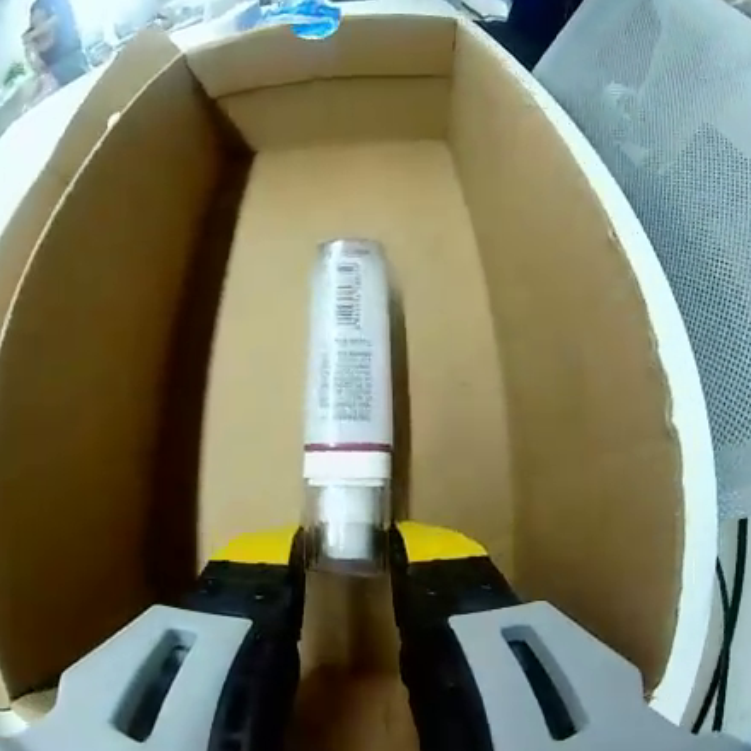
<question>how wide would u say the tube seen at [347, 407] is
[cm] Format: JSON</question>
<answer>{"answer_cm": 2.8}</answer>
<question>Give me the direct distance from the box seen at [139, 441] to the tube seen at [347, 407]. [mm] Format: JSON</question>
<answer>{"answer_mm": 83}</answer>
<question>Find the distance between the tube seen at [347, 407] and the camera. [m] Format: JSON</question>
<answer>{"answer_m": 0.114}</answer>
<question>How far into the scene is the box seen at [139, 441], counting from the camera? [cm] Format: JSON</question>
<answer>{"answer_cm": 12.1}</answer>
